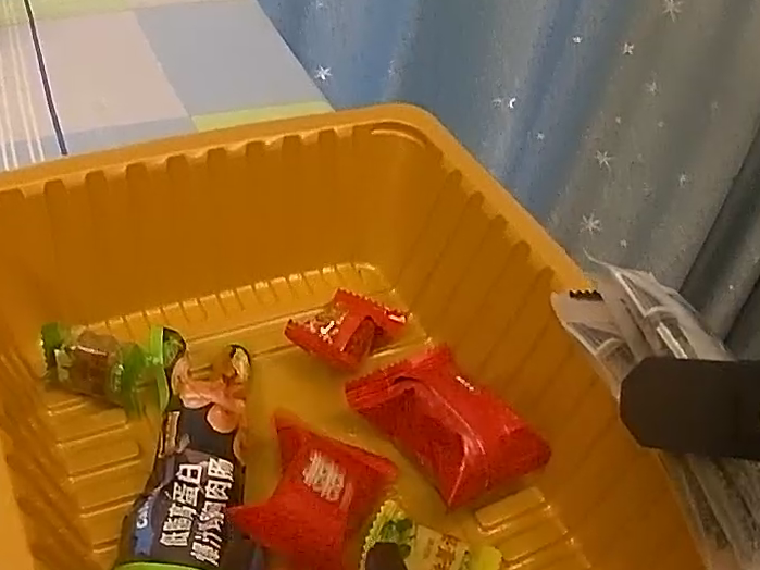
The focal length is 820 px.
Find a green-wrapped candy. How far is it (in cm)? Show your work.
Pixel: (107, 366)
Opposite edges: (45, 366), (164, 373)
Size in pixels = sqrt((164 - 45)**2 + (373 - 366)**2) = 119 px
Actual size ~ 4.5 cm
Distance from the camera = focal length * actual size / size in pixels = 820 * 4.5 / 119 = 31.0 cm
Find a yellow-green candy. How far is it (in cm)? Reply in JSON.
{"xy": [438, 550], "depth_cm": 26.0}
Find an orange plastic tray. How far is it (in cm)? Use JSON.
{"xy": [127, 162], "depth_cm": 29.8}
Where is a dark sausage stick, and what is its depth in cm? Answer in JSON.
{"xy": [188, 502], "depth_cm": 25.2}
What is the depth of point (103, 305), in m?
0.323
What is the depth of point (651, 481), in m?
0.253
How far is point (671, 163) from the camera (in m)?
1.094
